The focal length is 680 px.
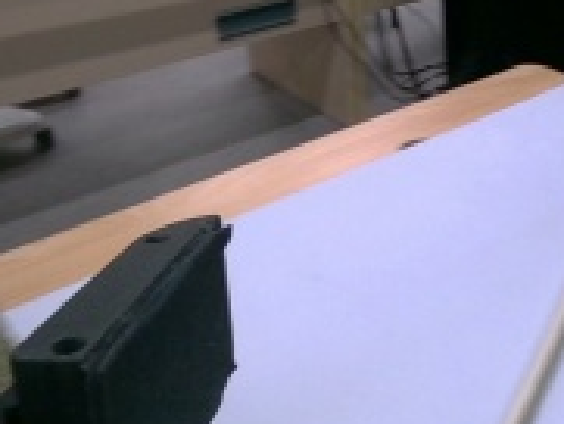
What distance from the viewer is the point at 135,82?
2242mm

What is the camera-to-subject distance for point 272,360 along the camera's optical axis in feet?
1.269

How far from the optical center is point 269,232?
489 mm

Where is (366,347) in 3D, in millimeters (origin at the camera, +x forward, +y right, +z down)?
(385, 49, 78)

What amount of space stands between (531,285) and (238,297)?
0.610ft

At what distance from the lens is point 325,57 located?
5.986 ft

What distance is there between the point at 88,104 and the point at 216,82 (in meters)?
0.375

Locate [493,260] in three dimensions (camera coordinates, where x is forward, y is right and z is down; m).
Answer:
(0.438, 0.142, 0.033)

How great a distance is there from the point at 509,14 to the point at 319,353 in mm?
1252

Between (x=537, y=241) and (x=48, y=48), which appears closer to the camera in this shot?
(x=537, y=241)

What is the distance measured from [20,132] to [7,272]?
142.4cm

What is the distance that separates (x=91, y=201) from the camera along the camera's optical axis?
5.477ft

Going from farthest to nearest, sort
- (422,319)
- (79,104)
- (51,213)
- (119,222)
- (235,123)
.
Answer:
(79,104) → (235,123) → (51,213) → (119,222) → (422,319)

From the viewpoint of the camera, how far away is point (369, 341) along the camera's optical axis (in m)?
0.390

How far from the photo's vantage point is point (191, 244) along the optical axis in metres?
0.093

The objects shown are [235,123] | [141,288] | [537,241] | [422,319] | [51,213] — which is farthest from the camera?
[235,123]

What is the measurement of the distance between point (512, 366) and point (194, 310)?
311 millimetres

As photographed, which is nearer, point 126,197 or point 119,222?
point 119,222

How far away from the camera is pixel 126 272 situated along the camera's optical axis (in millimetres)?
86

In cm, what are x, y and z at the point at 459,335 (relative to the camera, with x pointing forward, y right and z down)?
(38.4, 10.4, 7.2)

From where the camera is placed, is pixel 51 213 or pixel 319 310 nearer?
pixel 319 310

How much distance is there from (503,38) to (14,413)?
1537 millimetres

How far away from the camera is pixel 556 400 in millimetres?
336
